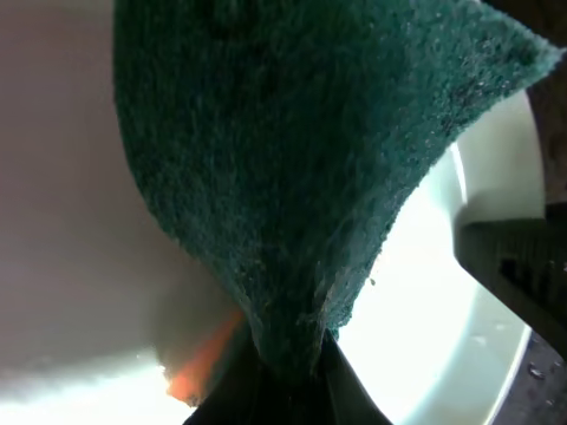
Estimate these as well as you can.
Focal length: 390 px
Estimate depth: the point at (386, 43). Answer in a sentence. -> It's 2.3 inches away.
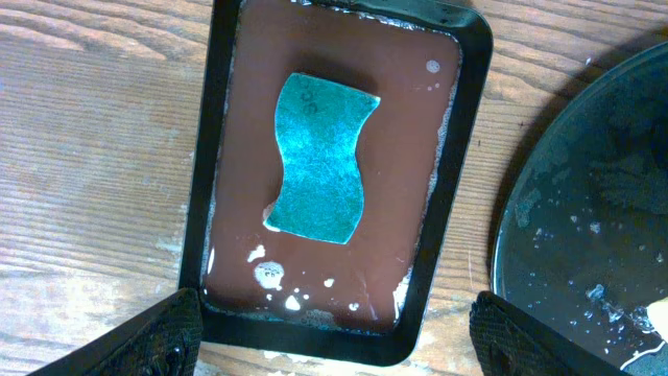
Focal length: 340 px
Estimate depth: the teal sponge at (317, 157). Answer in a sentence. -> It's 9.6 inches away.
